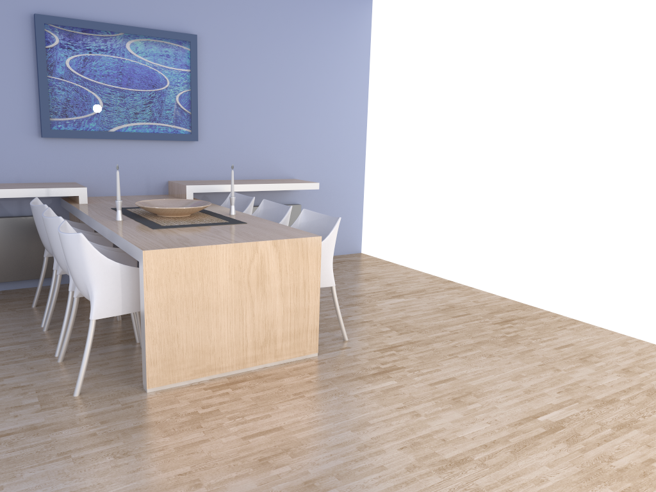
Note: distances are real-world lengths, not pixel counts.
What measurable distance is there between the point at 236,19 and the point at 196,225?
257 centimetres

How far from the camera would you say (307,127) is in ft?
18.8

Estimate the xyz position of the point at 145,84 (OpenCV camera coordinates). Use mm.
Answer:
(-1516, -1345, 4725)

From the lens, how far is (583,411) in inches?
109

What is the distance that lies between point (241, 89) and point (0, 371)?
127 inches

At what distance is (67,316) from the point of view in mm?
3226

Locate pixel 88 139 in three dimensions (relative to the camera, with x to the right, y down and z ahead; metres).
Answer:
(-1.95, -0.87, 4.62)

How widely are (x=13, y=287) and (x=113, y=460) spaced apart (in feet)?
9.40

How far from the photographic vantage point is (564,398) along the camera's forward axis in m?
2.91

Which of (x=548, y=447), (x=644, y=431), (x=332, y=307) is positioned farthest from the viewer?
(x=332, y=307)

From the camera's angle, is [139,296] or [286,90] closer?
[139,296]

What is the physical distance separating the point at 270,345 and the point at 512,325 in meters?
1.84

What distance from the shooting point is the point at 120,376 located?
9.80ft

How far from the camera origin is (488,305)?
451 centimetres

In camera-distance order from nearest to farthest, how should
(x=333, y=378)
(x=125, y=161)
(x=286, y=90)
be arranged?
(x=333, y=378) → (x=125, y=161) → (x=286, y=90)

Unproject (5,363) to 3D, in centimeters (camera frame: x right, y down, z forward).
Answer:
(-176, 64, 310)

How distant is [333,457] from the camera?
7.55 feet

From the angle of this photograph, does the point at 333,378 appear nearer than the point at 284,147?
Yes

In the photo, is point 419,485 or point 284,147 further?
point 284,147

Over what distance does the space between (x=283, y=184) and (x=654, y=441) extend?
11.6 ft

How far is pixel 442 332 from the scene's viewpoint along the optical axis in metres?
3.84

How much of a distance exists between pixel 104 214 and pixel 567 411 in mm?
3012

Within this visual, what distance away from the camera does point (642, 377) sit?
3.20 meters
